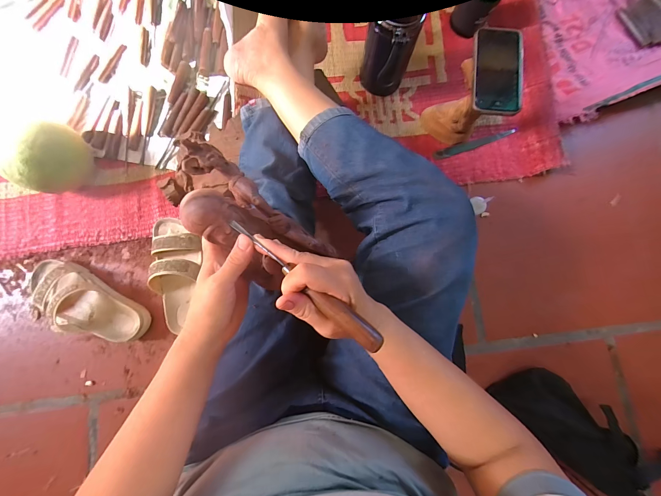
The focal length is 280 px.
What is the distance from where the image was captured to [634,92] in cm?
58.6

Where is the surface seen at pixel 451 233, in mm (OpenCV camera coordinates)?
(137, -16, 317)

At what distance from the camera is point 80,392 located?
52.7cm

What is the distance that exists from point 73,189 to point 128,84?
25.0 centimetres

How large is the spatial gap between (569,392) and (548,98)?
1.967 feet

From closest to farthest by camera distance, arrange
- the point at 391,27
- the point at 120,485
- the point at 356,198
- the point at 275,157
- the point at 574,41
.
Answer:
the point at 120,485 → the point at 356,198 → the point at 275,157 → the point at 391,27 → the point at 574,41

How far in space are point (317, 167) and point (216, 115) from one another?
350mm

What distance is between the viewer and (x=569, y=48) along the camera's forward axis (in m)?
0.671

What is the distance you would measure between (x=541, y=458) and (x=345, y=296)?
249mm

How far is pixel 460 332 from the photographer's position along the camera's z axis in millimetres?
562

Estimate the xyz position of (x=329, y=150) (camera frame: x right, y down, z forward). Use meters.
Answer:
(-0.002, -0.131, 0.378)

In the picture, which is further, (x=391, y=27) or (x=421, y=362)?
(x=391, y=27)

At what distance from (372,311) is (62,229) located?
2.157 ft

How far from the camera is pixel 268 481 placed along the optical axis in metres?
0.264

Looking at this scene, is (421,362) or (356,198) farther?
(356,198)

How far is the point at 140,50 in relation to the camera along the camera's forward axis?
60.9cm

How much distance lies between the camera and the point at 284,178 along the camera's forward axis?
1.448 feet

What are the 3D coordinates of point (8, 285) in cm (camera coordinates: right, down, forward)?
(-63.1, 7.3, 55.1)

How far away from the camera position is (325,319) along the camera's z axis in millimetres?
254

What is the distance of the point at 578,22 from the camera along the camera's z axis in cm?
65.3

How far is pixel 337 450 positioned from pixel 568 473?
510mm

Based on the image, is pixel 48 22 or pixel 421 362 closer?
pixel 421 362

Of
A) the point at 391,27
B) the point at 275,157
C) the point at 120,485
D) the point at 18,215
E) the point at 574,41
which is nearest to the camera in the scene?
the point at 120,485
